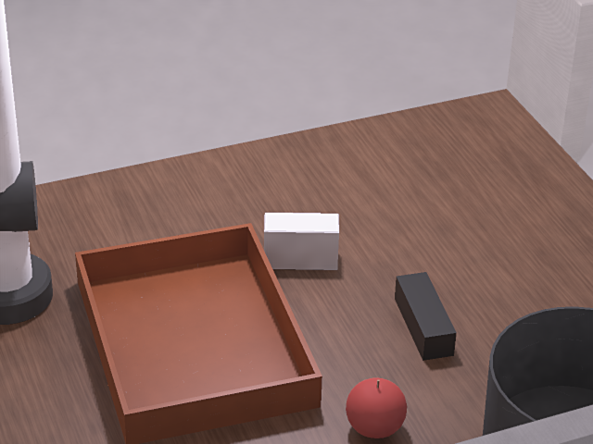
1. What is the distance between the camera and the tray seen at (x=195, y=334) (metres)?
About 1.76 m from the camera.
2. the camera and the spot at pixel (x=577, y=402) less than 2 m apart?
Yep
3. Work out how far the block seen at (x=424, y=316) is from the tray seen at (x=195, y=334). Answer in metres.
About 0.27 m apart.
